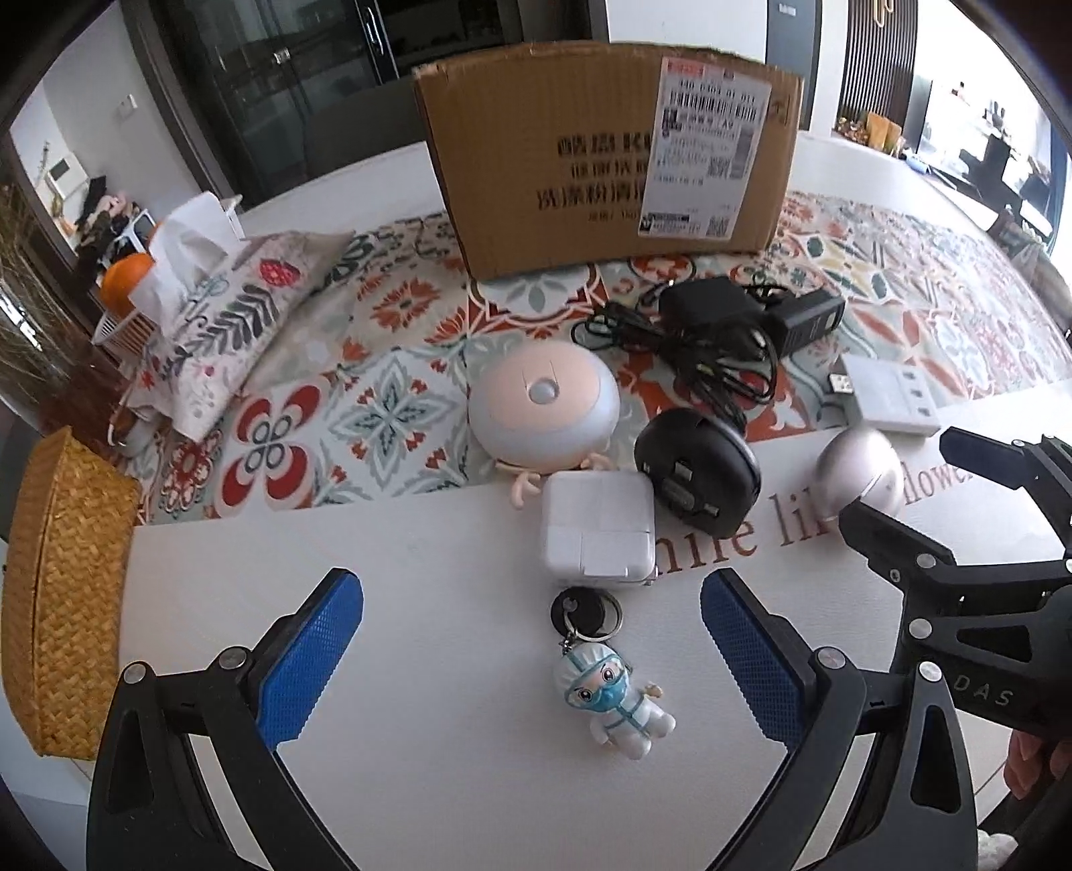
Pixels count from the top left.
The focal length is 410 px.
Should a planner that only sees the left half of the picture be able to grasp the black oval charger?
No.
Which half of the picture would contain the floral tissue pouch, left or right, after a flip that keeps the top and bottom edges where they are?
Right.
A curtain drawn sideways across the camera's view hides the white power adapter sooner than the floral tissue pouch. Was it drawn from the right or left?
Right.
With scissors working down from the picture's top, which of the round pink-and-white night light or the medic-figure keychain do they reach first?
The round pink-and-white night light.
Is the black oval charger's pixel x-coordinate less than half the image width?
No.
